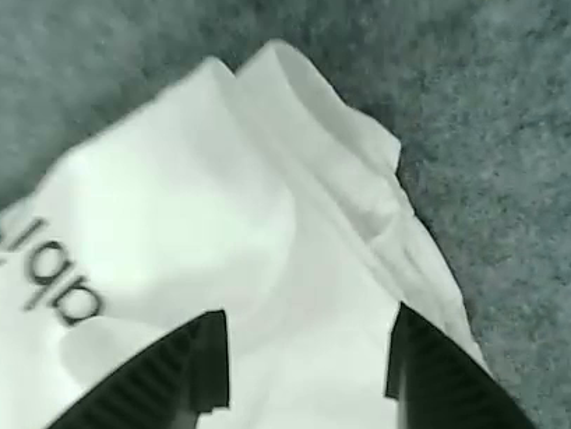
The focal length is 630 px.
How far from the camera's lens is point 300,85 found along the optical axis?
0.647 feet

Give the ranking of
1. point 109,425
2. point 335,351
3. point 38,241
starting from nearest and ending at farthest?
point 109,425 → point 38,241 → point 335,351

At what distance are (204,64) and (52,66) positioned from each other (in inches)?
1.88

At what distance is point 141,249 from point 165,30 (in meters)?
0.069

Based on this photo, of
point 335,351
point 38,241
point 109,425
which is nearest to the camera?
point 109,425

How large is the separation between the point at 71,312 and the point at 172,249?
36 mm

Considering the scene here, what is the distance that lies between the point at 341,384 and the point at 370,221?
0.058 m

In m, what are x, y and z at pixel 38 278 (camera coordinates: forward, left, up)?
(0.188, 0.074, -0.019)

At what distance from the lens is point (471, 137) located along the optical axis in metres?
0.206

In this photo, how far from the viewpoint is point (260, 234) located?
195mm

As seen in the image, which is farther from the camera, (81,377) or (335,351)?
(335,351)

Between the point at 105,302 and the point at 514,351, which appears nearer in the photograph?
the point at 105,302

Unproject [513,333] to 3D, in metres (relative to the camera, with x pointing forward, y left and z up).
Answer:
(0.217, -0.077, -0.040)

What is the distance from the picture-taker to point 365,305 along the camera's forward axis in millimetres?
209

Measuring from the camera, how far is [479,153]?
20.7cm

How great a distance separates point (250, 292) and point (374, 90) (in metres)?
0.076

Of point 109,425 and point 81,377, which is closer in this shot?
point 109,425

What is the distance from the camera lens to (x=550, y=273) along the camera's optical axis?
214 millimetres

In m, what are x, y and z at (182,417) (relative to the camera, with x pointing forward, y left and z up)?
(0.105, 0.017, -0.034)

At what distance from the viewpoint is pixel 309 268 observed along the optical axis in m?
0.202

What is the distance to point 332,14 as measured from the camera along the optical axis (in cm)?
19.9

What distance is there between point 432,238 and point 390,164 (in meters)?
0.028

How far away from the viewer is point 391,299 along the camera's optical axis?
20.8 centimetres
